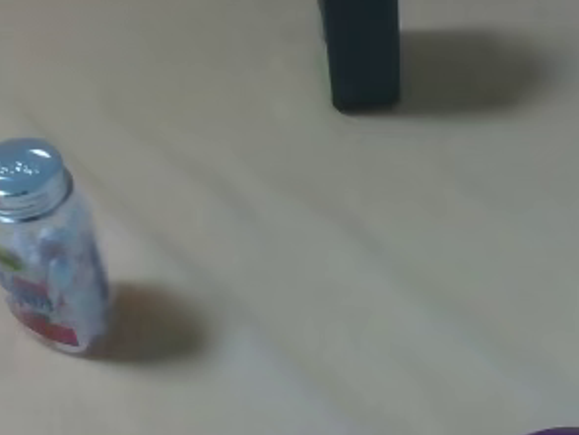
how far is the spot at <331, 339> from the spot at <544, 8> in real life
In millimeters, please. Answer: around 258 millimeters
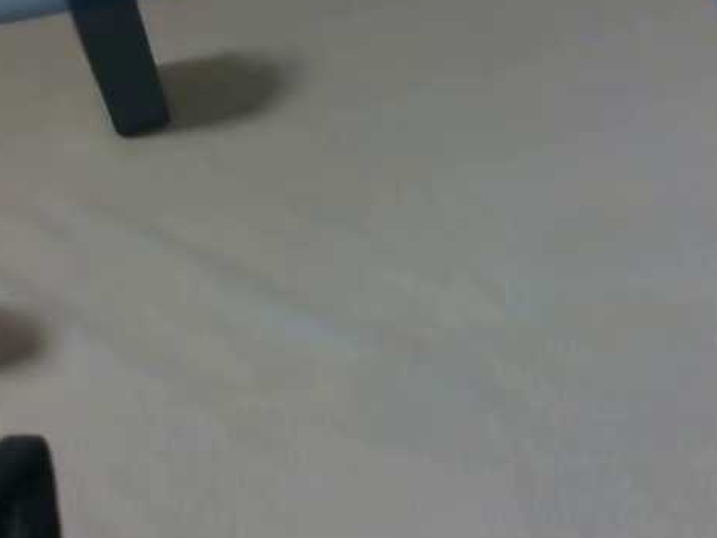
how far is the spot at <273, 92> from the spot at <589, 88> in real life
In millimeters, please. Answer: around 204 millimeters
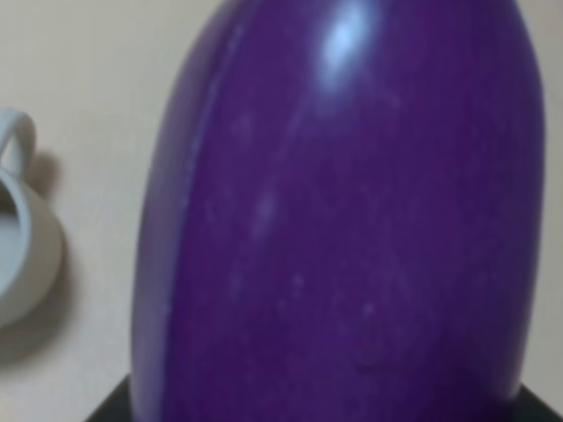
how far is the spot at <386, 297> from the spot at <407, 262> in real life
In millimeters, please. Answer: around 4 millimeters
